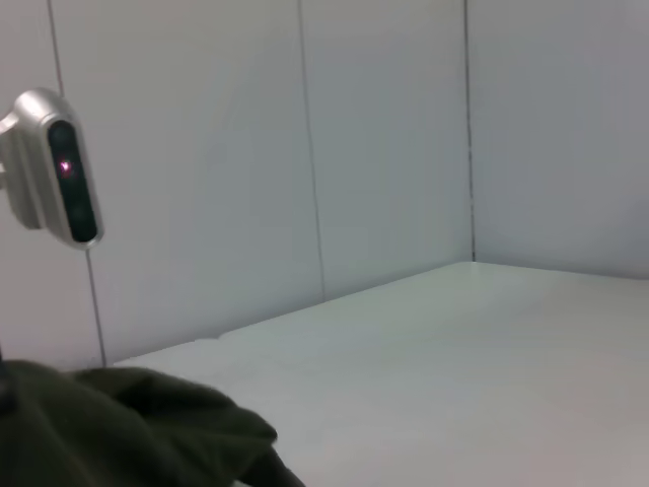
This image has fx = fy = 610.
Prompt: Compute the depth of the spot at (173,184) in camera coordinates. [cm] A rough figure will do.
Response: Close to 91 centimeters.

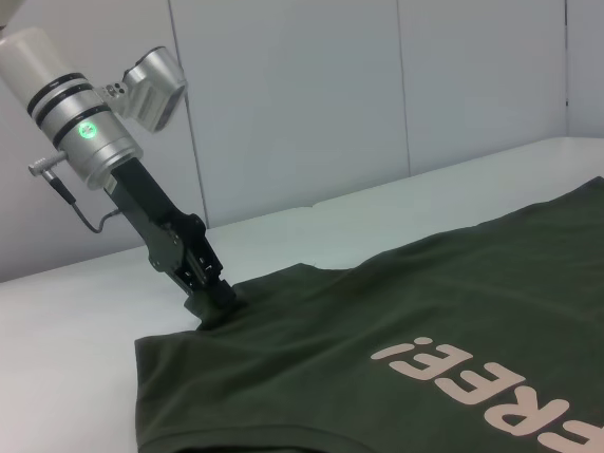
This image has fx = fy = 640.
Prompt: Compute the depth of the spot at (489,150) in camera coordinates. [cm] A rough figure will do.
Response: Close to 121 centimeters.

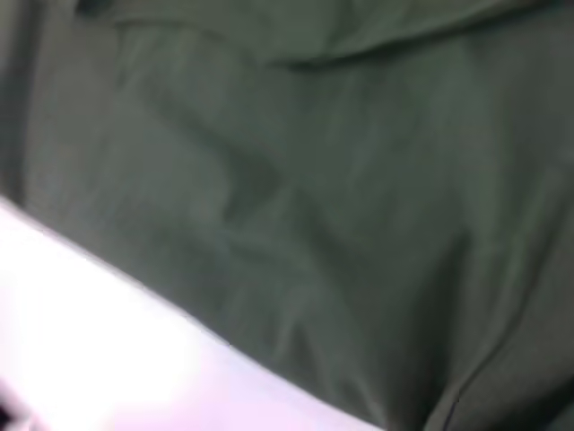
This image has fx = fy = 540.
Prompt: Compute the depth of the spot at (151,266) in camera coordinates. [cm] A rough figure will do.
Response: Close to 28 centimeters.

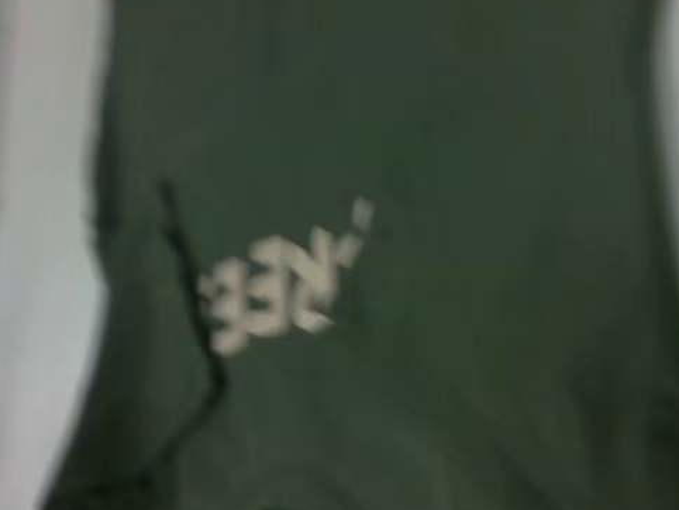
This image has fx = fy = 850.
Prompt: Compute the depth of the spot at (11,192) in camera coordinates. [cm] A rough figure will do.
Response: Close to 92 centimeters.

